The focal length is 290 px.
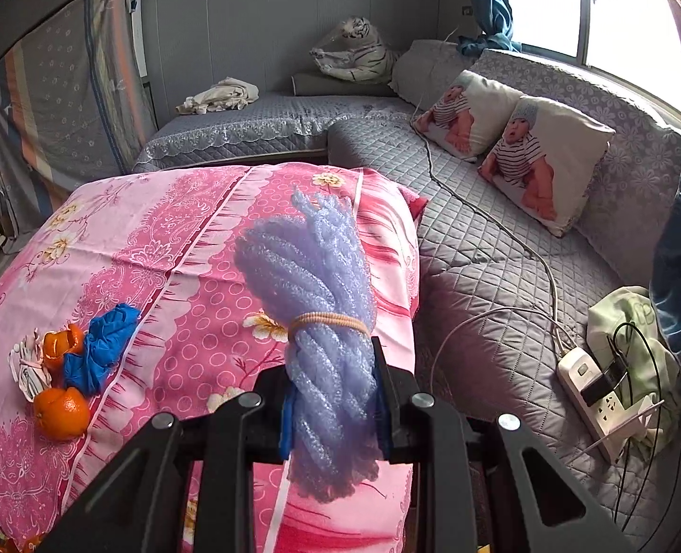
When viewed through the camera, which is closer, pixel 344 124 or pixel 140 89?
pixel 344 124

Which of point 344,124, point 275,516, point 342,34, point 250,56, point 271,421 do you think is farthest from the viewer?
point 250,56

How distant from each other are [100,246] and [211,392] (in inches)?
12.49

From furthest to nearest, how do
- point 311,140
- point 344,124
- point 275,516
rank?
point 311,140 > point 344,124 > point 275,516

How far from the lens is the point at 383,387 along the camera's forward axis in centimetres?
8.5

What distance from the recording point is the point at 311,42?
159.4cm

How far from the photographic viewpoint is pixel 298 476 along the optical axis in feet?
0.26

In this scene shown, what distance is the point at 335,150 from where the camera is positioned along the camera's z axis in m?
1.08

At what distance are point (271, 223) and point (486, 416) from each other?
1.320 feet

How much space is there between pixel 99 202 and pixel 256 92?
1.52m

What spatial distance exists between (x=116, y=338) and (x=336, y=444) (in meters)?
0.23

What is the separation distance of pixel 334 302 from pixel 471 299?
404 millimetres

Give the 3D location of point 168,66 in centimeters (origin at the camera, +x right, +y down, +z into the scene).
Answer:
(-127.1, -155.4, 144.0)

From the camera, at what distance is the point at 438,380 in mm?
447

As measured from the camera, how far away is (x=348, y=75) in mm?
1603

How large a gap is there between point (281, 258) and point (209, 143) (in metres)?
1.31

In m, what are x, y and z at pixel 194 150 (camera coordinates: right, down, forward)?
(-0.675, -0.581, 1.130)

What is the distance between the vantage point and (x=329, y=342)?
93mm

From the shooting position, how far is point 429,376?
46.2 cm

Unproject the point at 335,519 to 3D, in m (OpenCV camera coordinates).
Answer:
(-0.003, 0.159, 0.140)

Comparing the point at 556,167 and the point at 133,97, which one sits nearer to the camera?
the point at 556,167

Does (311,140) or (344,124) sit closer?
(344,124)

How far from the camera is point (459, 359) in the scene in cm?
41.5
